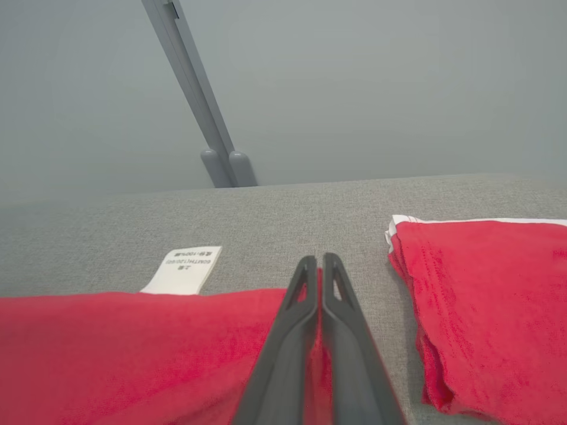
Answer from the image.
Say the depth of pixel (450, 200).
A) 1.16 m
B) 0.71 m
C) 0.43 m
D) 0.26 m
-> D
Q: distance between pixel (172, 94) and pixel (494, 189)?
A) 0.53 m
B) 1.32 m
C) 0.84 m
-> A
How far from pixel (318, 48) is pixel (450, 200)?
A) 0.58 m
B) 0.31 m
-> B
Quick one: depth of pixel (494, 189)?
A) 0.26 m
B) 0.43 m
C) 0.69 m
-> A
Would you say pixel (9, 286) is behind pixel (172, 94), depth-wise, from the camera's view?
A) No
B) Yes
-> A
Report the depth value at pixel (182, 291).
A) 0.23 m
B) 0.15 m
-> A
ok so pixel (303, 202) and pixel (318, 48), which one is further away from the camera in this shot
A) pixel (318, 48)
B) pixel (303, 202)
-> A
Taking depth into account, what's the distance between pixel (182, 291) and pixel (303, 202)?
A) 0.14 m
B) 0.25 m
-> A
